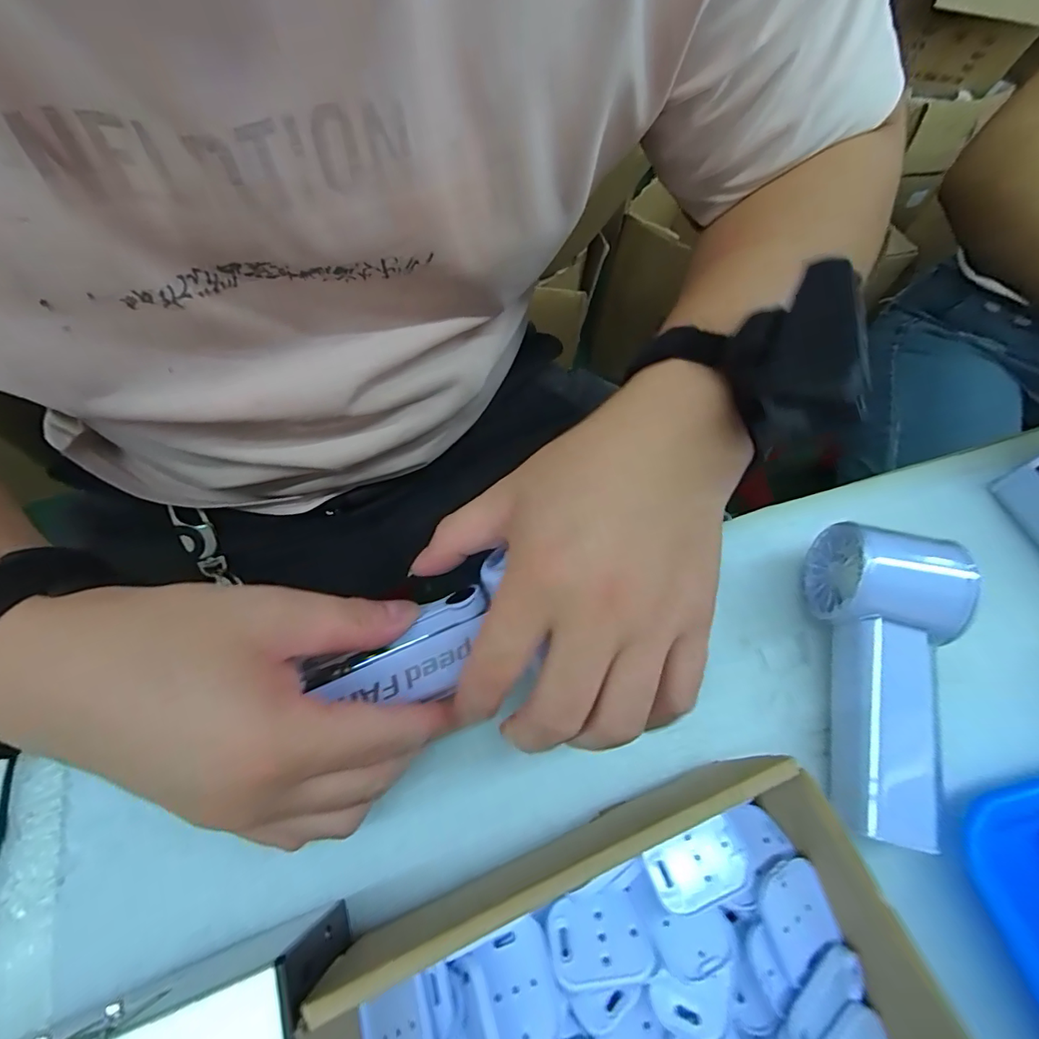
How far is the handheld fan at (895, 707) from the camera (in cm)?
23.5
